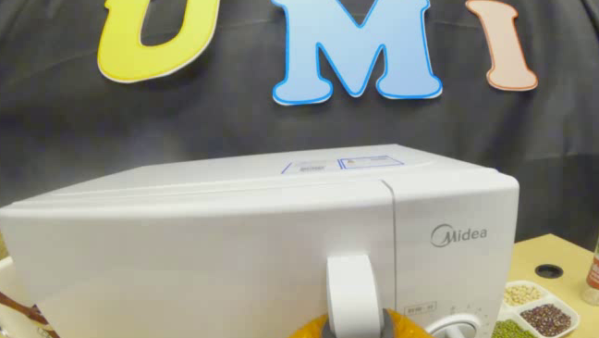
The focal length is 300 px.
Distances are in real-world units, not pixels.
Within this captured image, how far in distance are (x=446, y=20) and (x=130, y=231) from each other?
72.8cm

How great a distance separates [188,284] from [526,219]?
28.14 inches

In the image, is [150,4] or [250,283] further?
[150,4]

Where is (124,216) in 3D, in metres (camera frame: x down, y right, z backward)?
(0.027, -0.097, -0.139)

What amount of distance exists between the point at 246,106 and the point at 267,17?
0.220 metres

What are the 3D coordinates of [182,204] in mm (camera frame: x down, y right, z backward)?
(19, -60, -141)

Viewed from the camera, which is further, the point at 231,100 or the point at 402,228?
the point at 231,100

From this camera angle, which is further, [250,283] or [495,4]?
[495,4]

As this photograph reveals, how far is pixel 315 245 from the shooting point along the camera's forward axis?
136 mm

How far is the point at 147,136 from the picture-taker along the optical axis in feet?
1.779

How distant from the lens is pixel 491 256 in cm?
13.4

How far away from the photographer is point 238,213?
0.136m

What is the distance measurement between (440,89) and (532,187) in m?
0.351

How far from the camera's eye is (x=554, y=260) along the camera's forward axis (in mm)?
385

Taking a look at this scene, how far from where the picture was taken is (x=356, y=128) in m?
0.560

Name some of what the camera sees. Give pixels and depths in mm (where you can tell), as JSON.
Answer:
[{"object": "white divided tray", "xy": [536, 318], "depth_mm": 251}, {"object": "microwave oven", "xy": [207, 276], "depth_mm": 142}, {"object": "cream-white appliance", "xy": [18, 330]}]

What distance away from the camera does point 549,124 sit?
53.4cm

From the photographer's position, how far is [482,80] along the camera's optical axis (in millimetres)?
555
